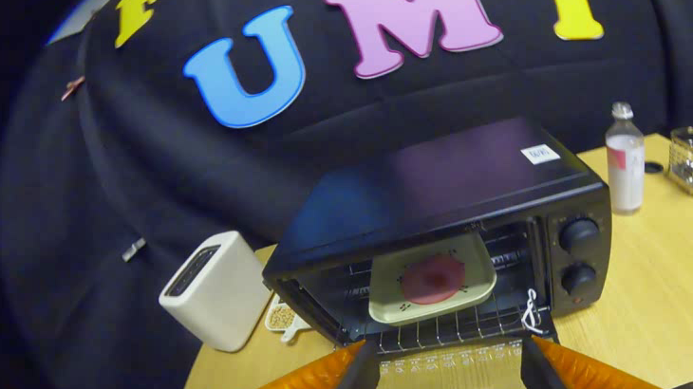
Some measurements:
3D distance between the small cork-like mat located at (286, 318) and the spot at (348, 232): 28.9 cm
measured depth of the spot at (237, 173): 85.7 cm
the white box-shaped appliance located at (215, 290) z-depth: 47.3 cm
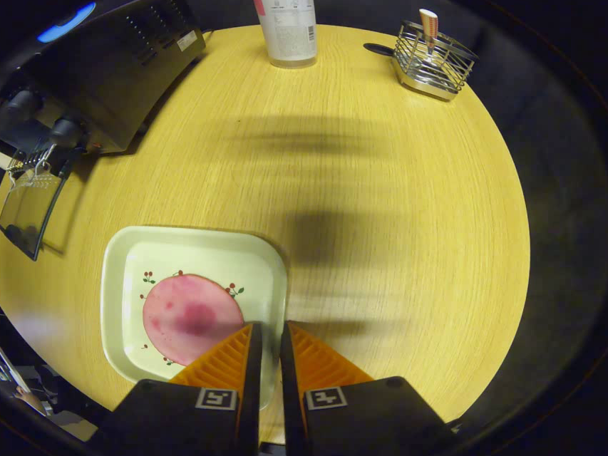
3D distance between the round wooden table located at (377, 221) and the pale square plate located at (127, 291): 21.0 cm
measured depth of the spot at (152, 155): 18.6 cm
the round wooden table located at (377, 221) z-depth: 15.6 cm
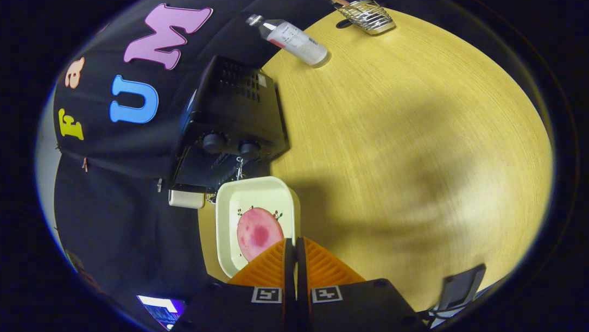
3D distance between the light wooden table located at (402, 145) and the pale handle located at (186, 198): 75.6 cm
measured depth of the cream square dish located at (228, 205): 21.9 cm
the light wooden table located at (402, 145) z-depth: 19.3 cm
